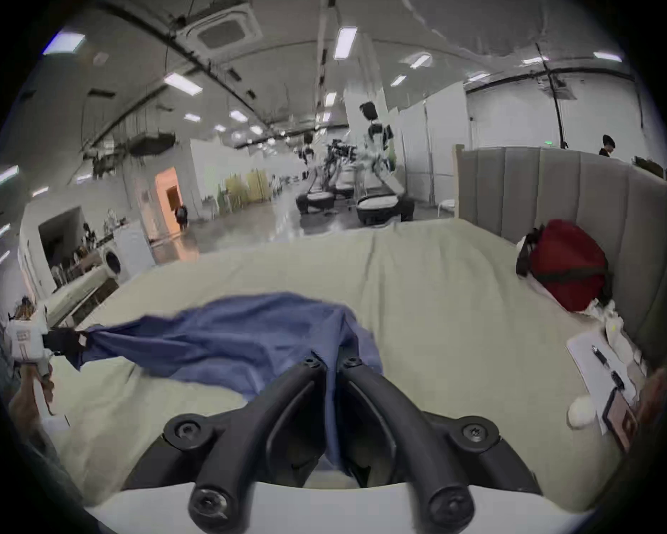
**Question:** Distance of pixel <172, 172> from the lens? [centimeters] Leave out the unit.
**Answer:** 506.2

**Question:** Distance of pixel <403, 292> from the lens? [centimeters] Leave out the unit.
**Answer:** 42.8

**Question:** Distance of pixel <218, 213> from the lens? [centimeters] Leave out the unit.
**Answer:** 633.2

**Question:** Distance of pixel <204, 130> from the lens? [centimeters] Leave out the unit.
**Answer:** 541.3

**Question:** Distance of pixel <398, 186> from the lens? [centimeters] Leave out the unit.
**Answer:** 224.4

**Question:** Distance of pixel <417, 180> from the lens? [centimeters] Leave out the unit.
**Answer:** 323.9

